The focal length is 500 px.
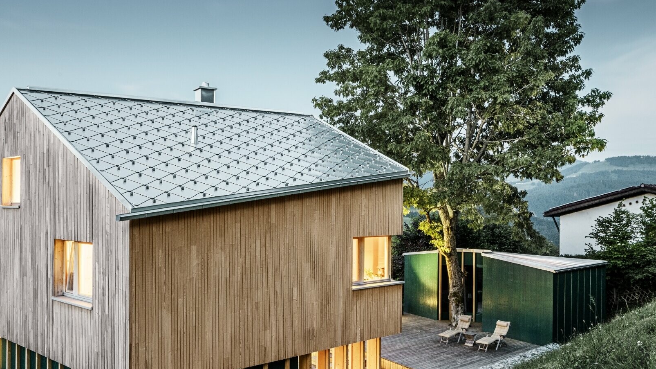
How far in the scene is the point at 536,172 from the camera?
44.6 ft

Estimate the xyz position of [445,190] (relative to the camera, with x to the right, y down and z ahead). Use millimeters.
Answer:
(3206, 170, 13836)

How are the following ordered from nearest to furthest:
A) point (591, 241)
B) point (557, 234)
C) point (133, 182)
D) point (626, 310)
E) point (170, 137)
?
point (133, 182) < point (170, 137) < point (626, 310) < point (591, 241) < point (557, 234)

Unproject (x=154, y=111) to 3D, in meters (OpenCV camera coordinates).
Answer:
(-3.31, -1.40, 9.60)

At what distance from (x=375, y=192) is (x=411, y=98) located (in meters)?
5.10

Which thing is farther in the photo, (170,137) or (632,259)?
(632,259)

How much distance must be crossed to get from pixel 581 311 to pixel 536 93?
597cm

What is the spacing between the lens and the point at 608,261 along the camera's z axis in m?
14.9

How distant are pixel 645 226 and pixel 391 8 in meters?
10.3

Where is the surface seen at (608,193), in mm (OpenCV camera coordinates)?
(11290, 387, 20600)

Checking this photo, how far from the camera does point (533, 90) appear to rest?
43.9 feet

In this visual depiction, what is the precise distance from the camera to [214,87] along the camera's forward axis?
1122cm

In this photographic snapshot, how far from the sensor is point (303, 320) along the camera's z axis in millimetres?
8807

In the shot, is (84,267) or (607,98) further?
(607,98)

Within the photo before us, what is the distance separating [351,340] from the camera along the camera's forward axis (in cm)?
952

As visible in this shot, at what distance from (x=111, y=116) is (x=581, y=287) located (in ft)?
40.5

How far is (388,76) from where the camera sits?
588 inches

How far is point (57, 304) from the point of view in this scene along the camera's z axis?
8.04 m

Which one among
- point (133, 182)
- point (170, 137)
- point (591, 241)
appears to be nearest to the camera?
point (133, 182)

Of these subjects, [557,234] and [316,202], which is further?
[557,234]

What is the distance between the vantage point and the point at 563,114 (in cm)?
1407

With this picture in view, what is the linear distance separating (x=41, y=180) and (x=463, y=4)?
12.2 m

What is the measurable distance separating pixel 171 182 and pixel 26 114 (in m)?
3.64
